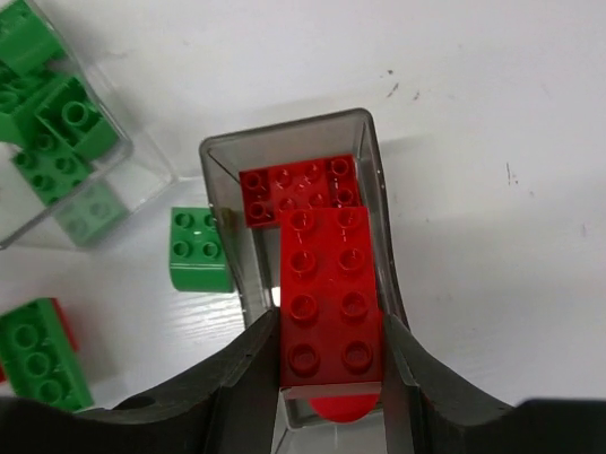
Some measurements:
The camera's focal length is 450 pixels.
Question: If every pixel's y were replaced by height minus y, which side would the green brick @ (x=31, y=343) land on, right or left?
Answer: Left

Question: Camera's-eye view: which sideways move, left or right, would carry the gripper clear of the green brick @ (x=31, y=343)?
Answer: Right

